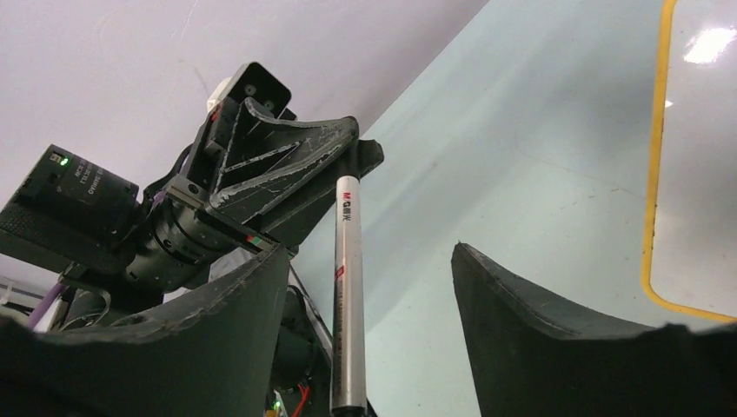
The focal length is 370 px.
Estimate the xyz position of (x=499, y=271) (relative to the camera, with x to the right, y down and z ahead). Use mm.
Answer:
(39, 18, 113)

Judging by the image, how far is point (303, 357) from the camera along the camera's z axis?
0.403 meters

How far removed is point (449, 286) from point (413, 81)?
1.232ft

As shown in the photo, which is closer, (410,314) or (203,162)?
(203,162)

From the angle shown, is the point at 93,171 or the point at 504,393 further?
the point at 93,171

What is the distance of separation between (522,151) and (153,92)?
48.4 cm

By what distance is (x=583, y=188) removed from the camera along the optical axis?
358 millimetres

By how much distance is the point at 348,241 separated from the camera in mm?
142

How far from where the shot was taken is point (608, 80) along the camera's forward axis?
0.405 metres

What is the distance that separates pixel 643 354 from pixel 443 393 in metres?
0.322

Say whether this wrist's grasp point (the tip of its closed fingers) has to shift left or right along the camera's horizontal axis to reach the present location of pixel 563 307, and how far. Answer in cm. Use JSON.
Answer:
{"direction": "right", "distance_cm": 4.5}

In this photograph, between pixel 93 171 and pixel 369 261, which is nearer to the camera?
pixel 93 171

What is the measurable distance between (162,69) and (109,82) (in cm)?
6.5

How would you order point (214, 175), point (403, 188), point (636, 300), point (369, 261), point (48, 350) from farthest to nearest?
point (403, 188) → point (369, 261) → point (636, 300) → point (214, 175) → point (48, 350)

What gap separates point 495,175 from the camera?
0.425 meters

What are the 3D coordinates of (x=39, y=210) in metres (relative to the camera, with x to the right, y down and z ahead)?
(-0.185, 0.000, 0.206)

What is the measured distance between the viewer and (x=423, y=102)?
0.575 metres

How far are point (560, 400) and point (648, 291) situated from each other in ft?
0.842

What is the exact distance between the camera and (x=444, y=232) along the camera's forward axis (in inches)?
16.68

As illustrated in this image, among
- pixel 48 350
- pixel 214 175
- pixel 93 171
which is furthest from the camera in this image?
pixel 93 171

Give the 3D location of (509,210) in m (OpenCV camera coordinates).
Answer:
(0.144, 0.000, 0.391)

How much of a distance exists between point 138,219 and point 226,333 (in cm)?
20.8

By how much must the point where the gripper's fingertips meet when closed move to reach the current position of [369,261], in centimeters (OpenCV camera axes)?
(-0.2, 4.7, 31.5)

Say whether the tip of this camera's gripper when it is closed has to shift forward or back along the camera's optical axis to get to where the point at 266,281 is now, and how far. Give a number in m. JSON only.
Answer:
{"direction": "back", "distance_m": 0.035}

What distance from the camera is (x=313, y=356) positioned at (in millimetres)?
417

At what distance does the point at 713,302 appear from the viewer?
238mm

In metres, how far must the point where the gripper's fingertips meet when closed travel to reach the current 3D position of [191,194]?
0.104
